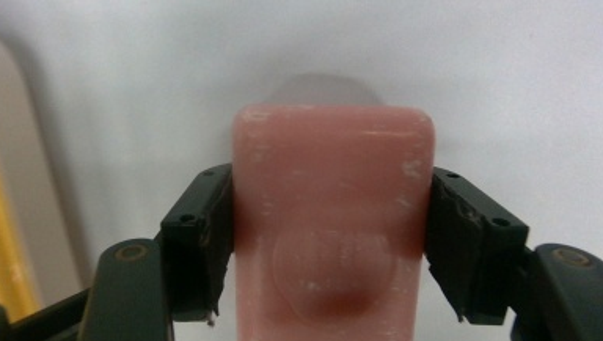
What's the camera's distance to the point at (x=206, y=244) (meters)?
It's 0.067 meters away.
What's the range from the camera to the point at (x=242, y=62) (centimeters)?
Its depth is about 10.6 centimeters.
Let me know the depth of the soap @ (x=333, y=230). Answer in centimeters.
Depth: 8.0 centimeters.
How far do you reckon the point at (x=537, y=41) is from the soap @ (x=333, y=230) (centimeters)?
Best guess: 9.9 centimeters.
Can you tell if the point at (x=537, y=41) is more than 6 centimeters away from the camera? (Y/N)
Y.
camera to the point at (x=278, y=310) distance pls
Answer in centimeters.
The camera is 8.2 centimeters from the point at (x=278, y=310).
